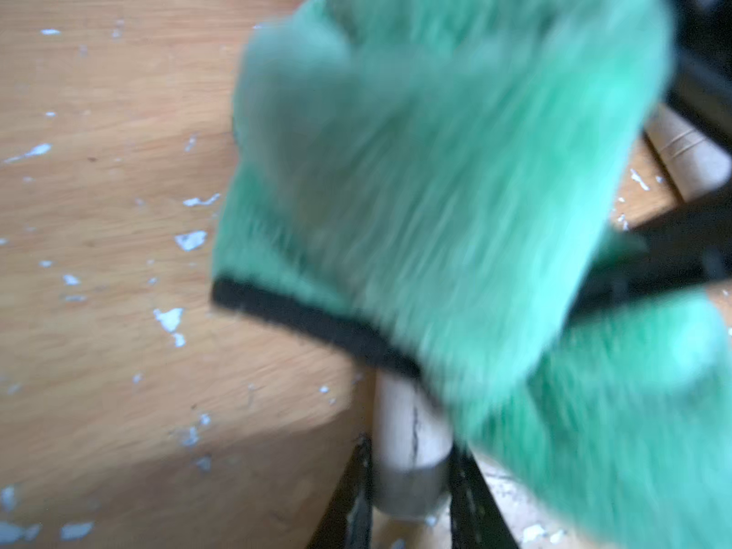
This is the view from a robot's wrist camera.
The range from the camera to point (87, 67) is 5 inches.
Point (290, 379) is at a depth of 4 inches.
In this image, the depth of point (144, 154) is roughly 5 inches.
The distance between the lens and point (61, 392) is 4 inches.
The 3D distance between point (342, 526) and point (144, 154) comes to 5 inches.
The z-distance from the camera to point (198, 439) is 4 inches.
